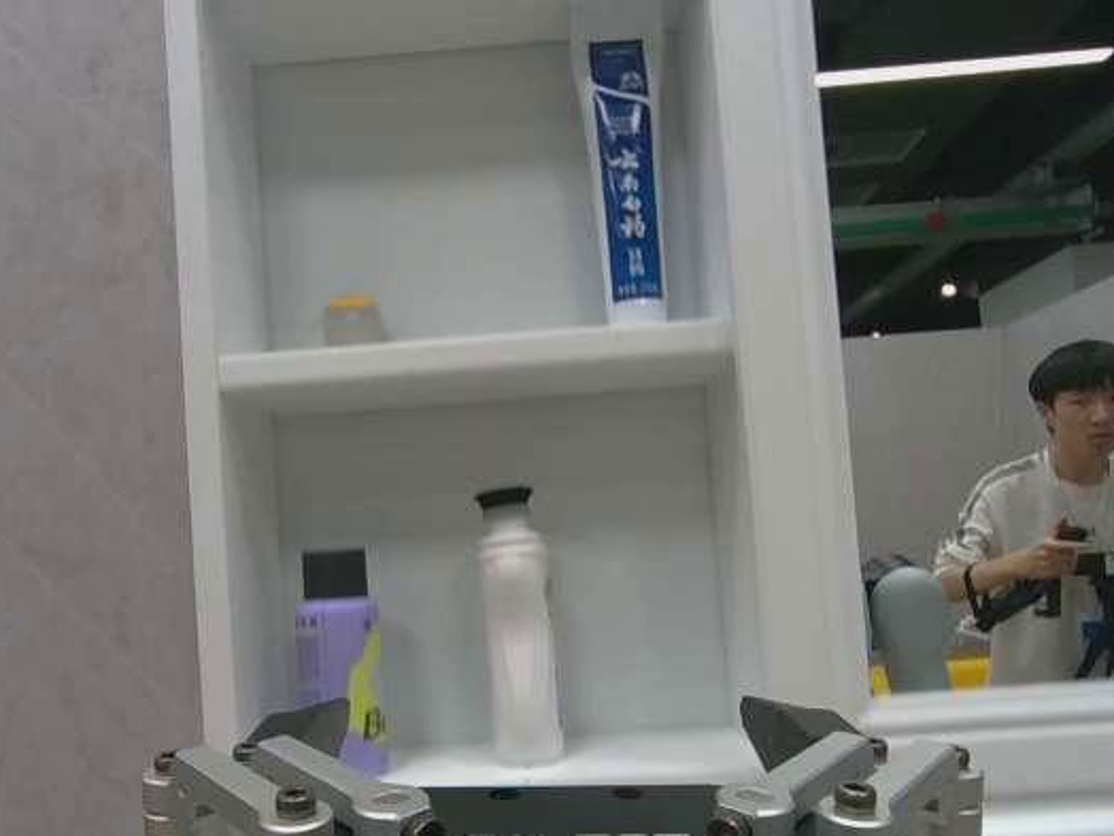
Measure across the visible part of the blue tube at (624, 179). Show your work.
Physical span ≈ 3.2 cm
Edge pixels: (601, 181), (658, 177)
Span in pixels = √((658 − 601)² + (181 − 177)²) = 57 px
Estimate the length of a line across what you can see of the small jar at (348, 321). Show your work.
Physical span ≈ 3.2 cm
Edge pixels: (324, 321), (381, 321)
Span in pixels = 381 − 324 = 57 px
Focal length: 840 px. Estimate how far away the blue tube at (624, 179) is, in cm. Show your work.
Distance from the camera = focal length × physical span / span in pixels = 840 × 3.2 / 57 = 47.2 cm
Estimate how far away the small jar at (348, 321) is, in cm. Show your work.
Distance from the camera = focal length × physical span / span in pixels = 840 × 3.2 / 57 = 47.2 cm
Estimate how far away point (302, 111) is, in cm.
51.0
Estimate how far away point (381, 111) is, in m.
0.51
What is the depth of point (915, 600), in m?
0.41
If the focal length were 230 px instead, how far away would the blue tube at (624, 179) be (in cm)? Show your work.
Distance from the camera = focal length × physical span / span in pixels = 230 × 3.2 / 57 = 12.9 cm
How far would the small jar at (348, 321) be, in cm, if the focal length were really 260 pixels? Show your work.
Distance from the camera = focal length × physical span / span in pixels = 260 × 3.2 / 57 = 14.6 cm
